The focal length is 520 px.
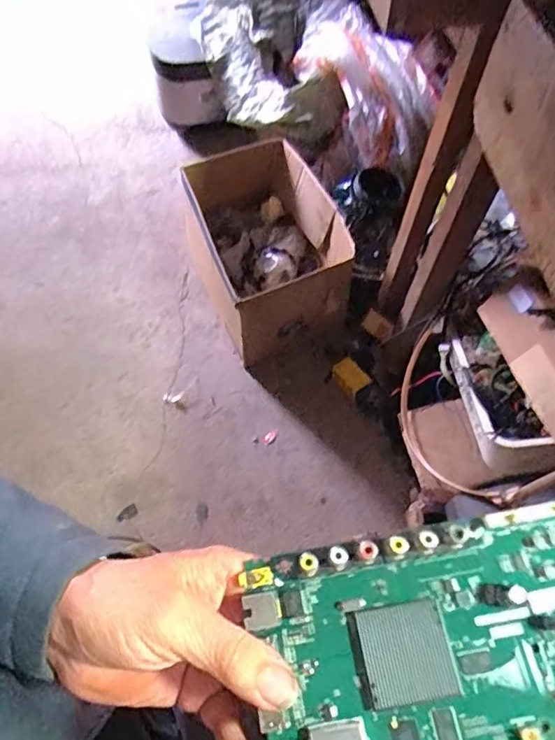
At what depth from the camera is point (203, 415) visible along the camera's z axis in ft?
3.55

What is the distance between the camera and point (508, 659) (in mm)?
232

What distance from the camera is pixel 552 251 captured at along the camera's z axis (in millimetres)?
465

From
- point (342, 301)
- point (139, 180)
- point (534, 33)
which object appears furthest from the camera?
point (139, 180)

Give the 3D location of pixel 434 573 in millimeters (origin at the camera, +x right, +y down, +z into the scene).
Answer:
(76, 98, 250)

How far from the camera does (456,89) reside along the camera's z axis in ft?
2.29

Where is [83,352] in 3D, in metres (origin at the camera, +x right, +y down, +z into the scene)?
(-0.428, -0.039, 1.145)

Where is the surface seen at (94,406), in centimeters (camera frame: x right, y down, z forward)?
(-37.9, 7.6, 107.6)

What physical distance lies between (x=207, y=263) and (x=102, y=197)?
38.1 cm

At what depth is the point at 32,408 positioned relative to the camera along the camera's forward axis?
42.13 inches

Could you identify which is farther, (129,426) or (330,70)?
(330,70)

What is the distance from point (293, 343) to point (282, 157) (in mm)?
401

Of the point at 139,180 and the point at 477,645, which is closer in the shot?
the point at 477,645

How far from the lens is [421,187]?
2.735 ft

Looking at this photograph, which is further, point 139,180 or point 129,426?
point 139,180

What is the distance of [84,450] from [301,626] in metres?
0.89

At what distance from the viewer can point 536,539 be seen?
25.2cm

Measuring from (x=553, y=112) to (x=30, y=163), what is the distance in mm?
1377

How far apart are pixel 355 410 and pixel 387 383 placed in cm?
8.7

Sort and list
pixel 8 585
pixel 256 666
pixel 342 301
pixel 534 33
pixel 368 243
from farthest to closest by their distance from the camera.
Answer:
pixel 368 243 > pixel 342 301 > pixel 534 33 > pixel 8 585 > pixel 256 666

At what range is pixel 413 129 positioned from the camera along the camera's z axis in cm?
122.9

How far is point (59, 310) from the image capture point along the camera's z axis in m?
1.19

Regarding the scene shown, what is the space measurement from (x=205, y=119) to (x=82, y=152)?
348 millimetres
